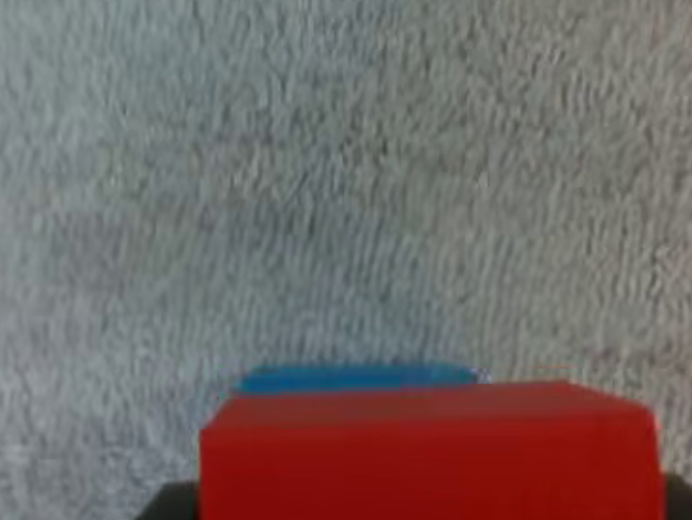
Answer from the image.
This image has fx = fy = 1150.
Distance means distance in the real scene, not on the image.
[INFO] the point at 311,82–the point at 169,416 distance: 0.073 meters
[INFO] the point at 273,297 distance from lens: 0.232 meters
[INFO] estimated depth of the point at 138,261: 0.231 meters
[INFO] the point at 97,129 depth: 0.233 meters
[INFO] distance the point at 138,261 to the point at 155,224: 0.008 meters
[INFO] the point at 155,224 camera range: 0.232 meters
[INFO] the point at 169,416 camera range: 0.229 meters
